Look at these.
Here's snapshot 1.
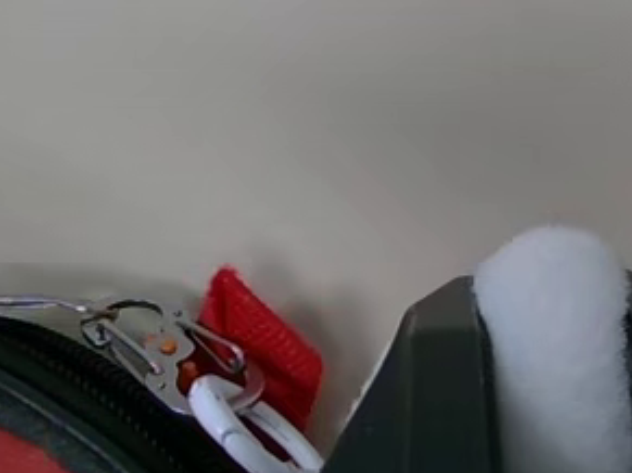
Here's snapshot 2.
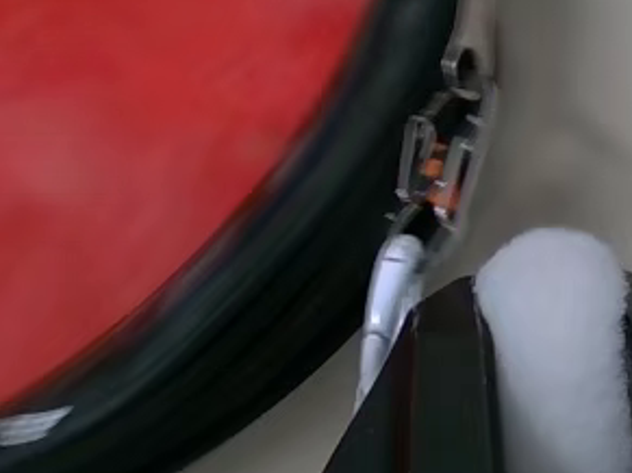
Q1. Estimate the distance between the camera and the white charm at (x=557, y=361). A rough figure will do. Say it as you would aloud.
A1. Seven centimetres

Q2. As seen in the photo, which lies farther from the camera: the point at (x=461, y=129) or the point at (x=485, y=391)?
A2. The point at (x=461, y=129)

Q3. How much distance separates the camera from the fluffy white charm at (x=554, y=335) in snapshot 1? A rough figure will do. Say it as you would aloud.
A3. Seven centimetres

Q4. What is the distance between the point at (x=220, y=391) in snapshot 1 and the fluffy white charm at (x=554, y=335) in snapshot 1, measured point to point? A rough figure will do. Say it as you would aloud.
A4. Five centimetres

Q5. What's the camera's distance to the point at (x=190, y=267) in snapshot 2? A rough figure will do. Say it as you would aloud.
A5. Ten centimetres

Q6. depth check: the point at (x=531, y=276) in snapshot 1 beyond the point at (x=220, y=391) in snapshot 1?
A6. No

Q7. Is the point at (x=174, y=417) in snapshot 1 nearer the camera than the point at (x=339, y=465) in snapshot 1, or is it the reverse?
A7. The point at (x=339, y=465) in snapshot 1

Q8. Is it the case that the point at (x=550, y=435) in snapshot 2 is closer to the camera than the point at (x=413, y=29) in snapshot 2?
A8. Yes

